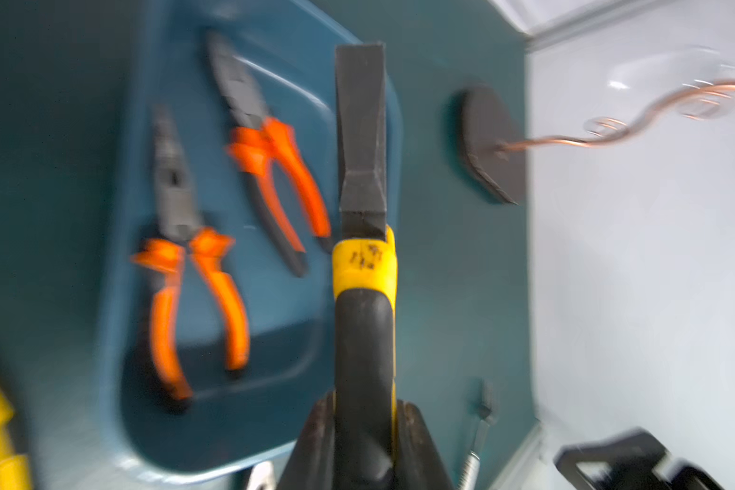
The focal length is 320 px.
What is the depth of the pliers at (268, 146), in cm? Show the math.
Physical size ≈ 4.5 cm
Edge pixels: (236, 161), (293, 136)
Apparent size = sqrt((293 - 236)^2 + (161 - 136)^2) = 62 px
Distance = focal length * physical size / apparent size = 320 * 4.5 / 62 = 23.2 cm
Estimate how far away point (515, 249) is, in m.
0.565
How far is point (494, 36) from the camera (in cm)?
50.9
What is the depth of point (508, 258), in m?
0.545
